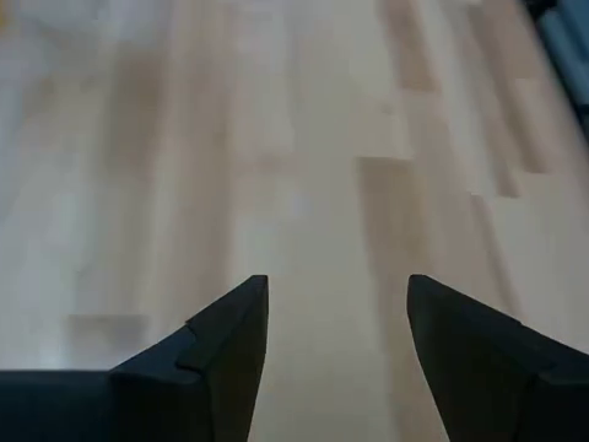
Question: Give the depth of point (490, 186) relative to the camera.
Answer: Maybe 31.0 centimeters.

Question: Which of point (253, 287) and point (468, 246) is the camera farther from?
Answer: I think point (468, 246).

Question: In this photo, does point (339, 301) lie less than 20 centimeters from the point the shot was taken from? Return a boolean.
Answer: False

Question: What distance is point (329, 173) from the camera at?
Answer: It's 27.7 centimeters away.

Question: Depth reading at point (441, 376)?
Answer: About 8.1 centimeters.

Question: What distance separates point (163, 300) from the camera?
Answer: The camera is 21.4 centimeters from point (163, 300).

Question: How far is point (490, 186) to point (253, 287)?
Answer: About 27.3 centimeters.

